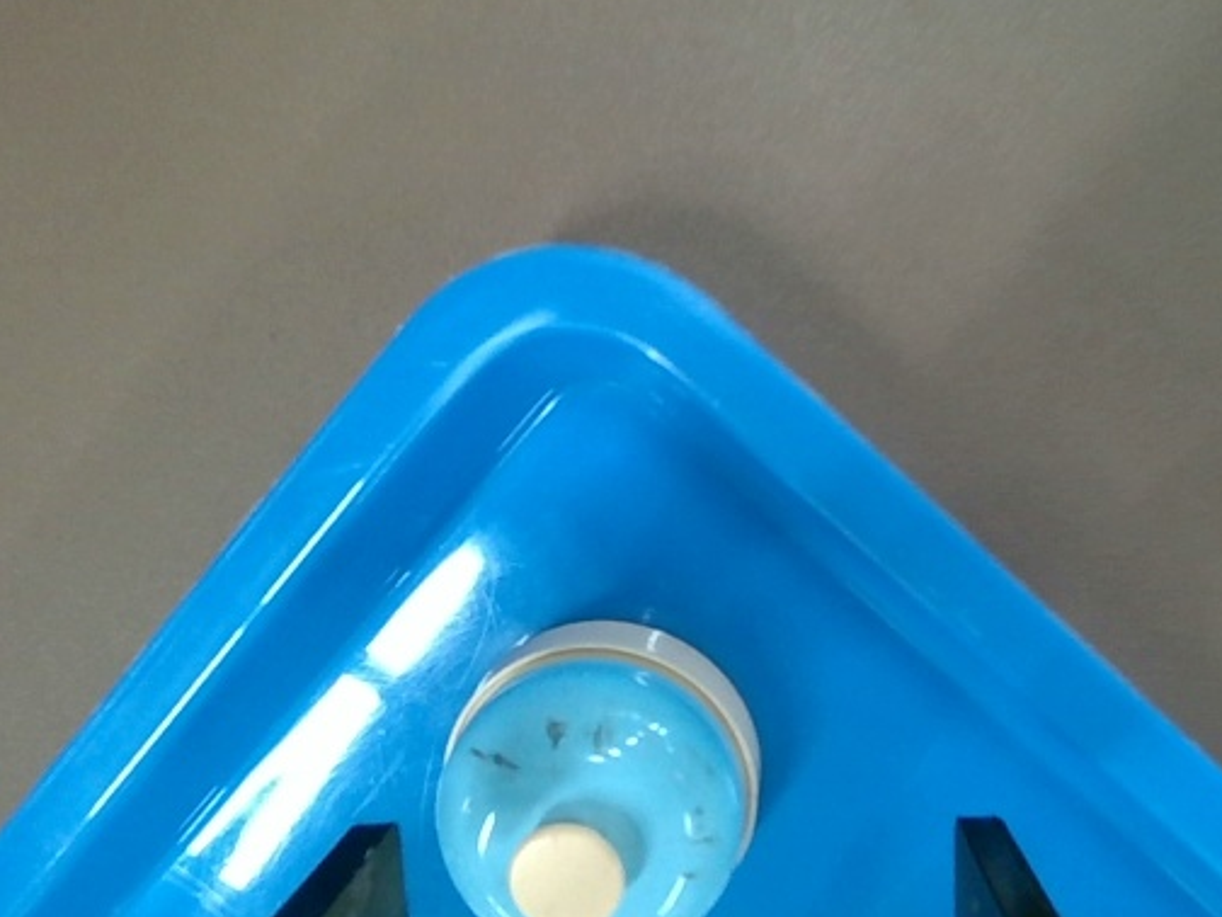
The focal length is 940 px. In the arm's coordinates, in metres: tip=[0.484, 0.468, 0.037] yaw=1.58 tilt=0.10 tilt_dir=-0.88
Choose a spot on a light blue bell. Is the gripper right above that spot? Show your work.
Light blue bell: at (597, 813)
Going straight down, the gripper lands at: (678, 835)
Error right in the picture ≈ -0.013 m
Error up in the picture ≈ 0.005 m
Picture right, in the arm's axes = (cos(yaw), sin(yaw)) = (cos(1.58), sin(1.58)) = (-0.009, 1.000)
Picture up, in the arm's axes = (-sin(yaw), cos(yaw)) = (-1.000, -0.009)
Move = error right × picture right + error up × picture up = -0.013 × (-0.009, 1.000) + 0.005 × (-1.000, -0.009) = (-0.005, -0.013) m
New position = tip + move = (0.484, 0.468) + (-0.005, -0.013) = (0.479, 0.455) m
Length of the move = √((-0.005)² + (-0.013)²) = 0.014 m
Lined up (within 0.02 m)? 0.014 < 0.02, so yes
